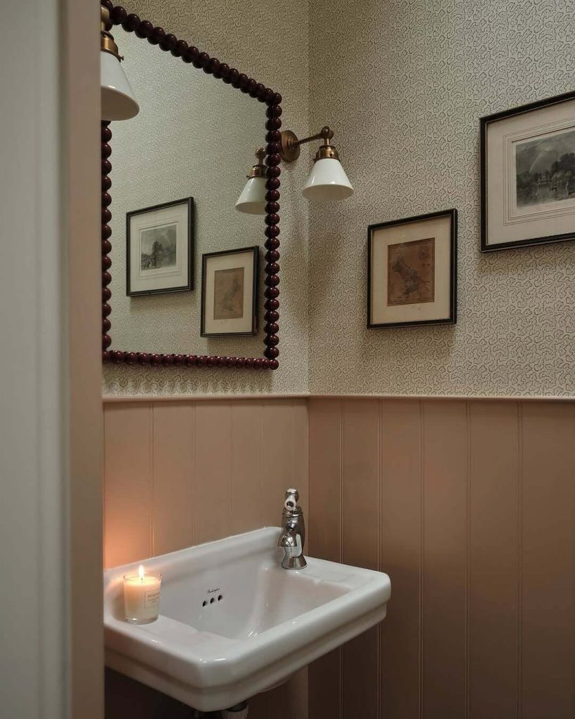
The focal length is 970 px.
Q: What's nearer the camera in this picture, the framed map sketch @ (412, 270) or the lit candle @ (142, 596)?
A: lit candle
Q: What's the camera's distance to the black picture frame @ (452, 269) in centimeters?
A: 210
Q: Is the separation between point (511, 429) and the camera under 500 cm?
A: yep
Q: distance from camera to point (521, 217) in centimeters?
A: 200
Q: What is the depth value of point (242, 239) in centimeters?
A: 219
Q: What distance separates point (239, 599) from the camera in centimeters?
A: 206
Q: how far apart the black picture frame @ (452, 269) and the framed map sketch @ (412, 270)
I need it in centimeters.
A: 11
